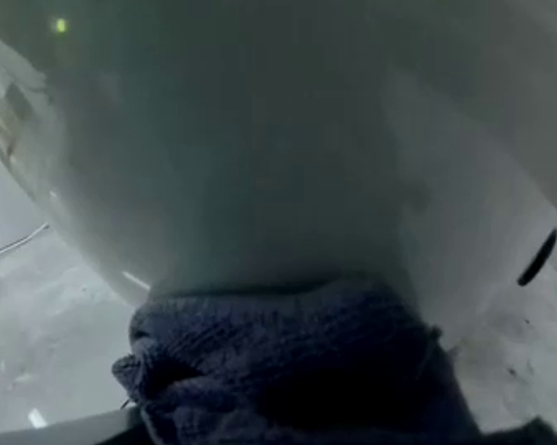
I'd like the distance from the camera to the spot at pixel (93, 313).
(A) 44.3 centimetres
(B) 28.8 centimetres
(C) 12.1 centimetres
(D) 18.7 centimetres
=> (D)
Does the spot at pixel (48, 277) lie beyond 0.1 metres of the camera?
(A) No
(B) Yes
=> (B)
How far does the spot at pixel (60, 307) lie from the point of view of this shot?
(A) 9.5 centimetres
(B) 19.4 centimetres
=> (B)
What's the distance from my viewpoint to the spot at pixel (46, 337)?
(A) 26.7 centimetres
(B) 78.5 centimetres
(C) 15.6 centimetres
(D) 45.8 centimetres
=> (C)
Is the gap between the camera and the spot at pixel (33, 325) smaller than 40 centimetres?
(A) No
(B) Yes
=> (B)
